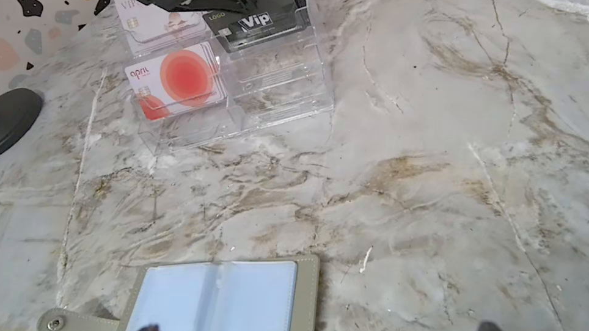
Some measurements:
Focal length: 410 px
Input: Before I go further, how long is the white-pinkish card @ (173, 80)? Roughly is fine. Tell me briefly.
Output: 0.09 metres.
